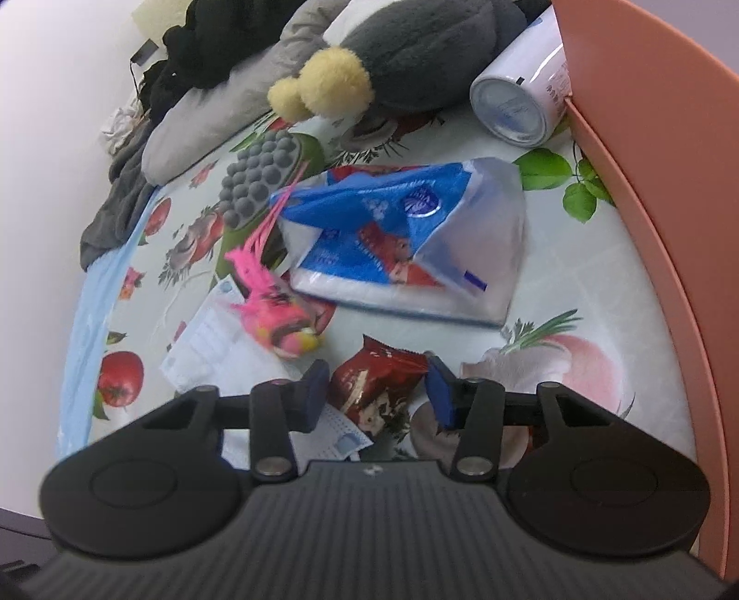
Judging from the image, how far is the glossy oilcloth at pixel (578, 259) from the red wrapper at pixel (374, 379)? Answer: It comes to 0.121 m.
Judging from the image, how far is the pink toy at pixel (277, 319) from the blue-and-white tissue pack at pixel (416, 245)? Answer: It comes to 0.079 m.
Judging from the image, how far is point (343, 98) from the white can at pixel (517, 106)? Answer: It comes to 0.105 m.
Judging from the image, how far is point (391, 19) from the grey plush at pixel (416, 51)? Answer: It comes to 0.030 m.
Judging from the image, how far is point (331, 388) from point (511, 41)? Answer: It comes to 0.262 m.
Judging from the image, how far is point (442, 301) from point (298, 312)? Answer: It comes to 0.075 m.
